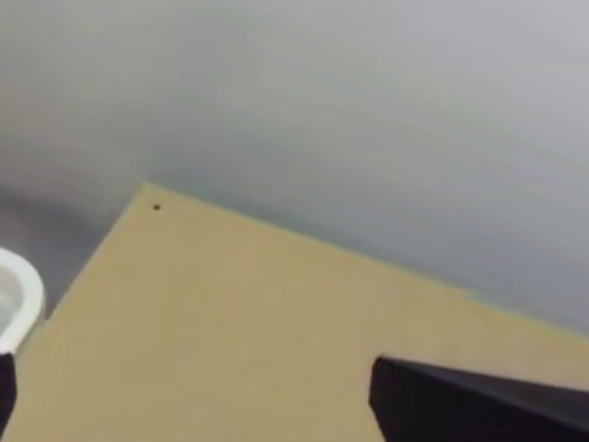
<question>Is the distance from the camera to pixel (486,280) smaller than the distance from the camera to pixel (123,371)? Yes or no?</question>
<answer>no</answer>
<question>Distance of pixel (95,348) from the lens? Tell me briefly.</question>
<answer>Approximately 0.415 m.</answer>
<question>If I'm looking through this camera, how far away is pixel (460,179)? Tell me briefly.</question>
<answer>It's roughly 0.564 m from the lens.</answer>
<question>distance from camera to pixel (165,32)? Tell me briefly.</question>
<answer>The depth is 0.523 m.</answer>
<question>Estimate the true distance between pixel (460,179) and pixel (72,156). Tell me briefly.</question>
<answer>0.414 m</answer>
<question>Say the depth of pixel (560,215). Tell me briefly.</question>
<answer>Around 0.563 m.</answer>
